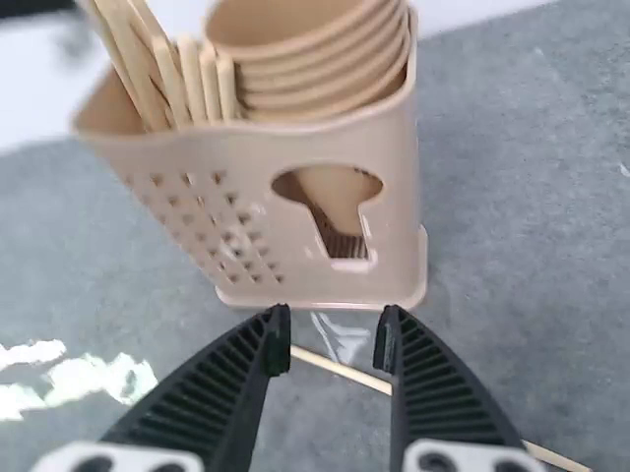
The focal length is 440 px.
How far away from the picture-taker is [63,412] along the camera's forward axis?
28.9cm

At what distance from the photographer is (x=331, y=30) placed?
13.6 cm

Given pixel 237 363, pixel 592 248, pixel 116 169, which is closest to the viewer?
pixel 237 363

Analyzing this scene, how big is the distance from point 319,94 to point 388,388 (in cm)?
17.3

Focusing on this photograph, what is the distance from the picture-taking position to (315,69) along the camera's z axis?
144mm

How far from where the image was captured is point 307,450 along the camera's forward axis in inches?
9.59

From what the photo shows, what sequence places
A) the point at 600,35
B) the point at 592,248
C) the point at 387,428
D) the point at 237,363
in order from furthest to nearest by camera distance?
1. the point at 600,35
2. the point at 592,248
3. the point at 387,428
4. the point at 237,363

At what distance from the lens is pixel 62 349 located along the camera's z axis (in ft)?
1.049

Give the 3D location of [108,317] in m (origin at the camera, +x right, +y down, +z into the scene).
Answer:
(-0.160, 0.059, 0.328)

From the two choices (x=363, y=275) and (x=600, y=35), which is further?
(x=600, y=35)

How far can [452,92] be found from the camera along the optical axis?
15.51 inches

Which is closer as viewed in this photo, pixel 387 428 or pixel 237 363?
pixel 237 363

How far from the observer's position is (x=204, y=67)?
0.488ft

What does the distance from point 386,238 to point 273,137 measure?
0.082 meters

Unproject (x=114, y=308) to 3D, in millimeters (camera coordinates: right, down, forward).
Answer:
(-157, 53, 332)

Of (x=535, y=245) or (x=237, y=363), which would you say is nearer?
(x=237, y=363)

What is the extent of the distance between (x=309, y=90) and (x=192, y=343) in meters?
0.210

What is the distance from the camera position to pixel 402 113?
0.158 meters

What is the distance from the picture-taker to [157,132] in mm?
228

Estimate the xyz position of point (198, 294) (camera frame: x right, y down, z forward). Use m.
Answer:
(-0.093, 0.042, 0.323)

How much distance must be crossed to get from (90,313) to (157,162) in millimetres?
199

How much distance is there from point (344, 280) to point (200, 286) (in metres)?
0.121

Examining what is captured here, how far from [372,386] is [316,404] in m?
0.034
